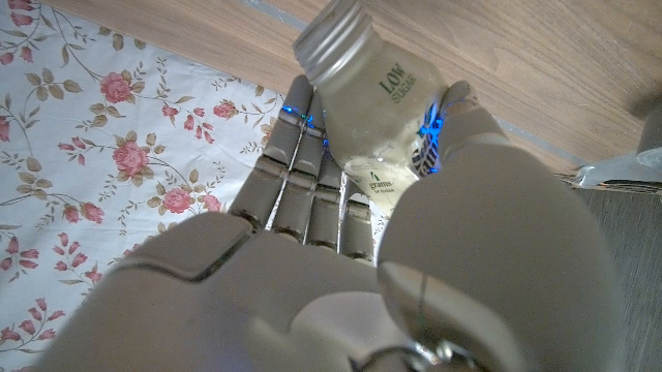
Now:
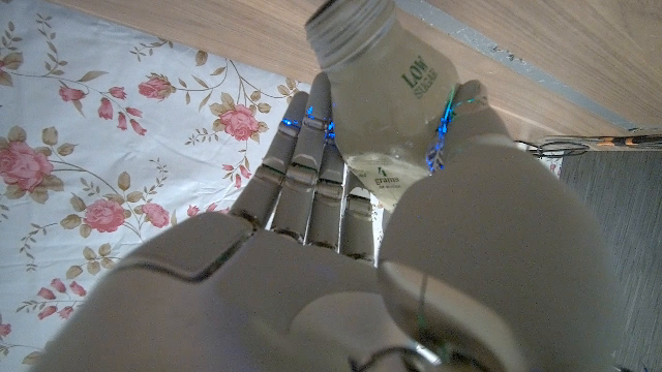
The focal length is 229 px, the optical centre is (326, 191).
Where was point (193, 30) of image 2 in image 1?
[261, 75]
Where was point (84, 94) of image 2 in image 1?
[177, 112]
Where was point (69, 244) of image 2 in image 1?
[150, 219]
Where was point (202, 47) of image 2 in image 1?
[260, 83]
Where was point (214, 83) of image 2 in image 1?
[266, 109]
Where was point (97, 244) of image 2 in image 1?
[168, 221]
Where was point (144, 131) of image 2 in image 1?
[212, 141]
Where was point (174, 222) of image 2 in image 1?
[224, 211]
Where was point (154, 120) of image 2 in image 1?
[220, 133]
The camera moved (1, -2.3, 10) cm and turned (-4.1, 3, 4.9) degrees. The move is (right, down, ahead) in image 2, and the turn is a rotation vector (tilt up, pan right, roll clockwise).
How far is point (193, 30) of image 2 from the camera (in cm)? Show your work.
In image 1: (261, 75)
Lens distortion: small, but non-square pixels can throw off triangulation
Depth by eye ≈ 28.2 cm
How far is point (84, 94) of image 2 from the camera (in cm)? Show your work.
In image 1: (177, 112)
Lens distortion: small, but non-square pixels can throw off triangulation
Depth by eye ≈ 31.5 cm
